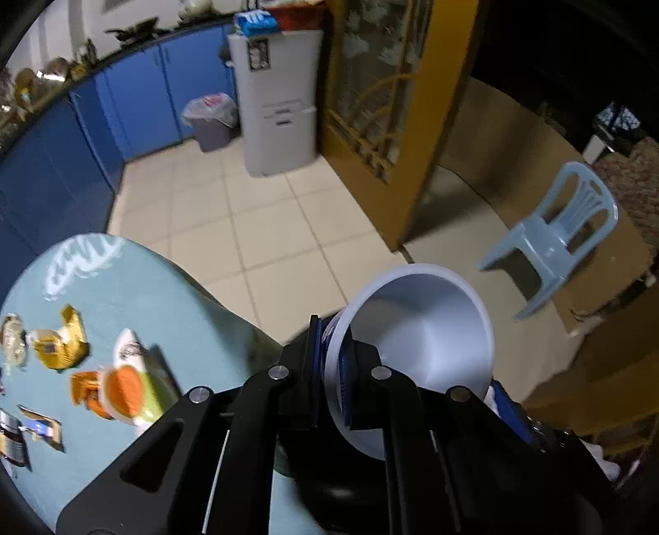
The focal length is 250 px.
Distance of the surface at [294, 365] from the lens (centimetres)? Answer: 8.4 cm
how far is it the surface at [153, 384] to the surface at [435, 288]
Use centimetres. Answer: 18.0 cm
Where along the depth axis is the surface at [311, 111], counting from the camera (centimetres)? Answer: 98.4 cm
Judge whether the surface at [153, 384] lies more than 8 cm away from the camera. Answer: Yes
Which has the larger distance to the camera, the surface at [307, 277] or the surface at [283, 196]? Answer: The surface at [283, 196]
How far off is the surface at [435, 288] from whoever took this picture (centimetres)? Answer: 11.3 cm
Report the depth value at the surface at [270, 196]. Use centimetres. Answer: 109.7 cm
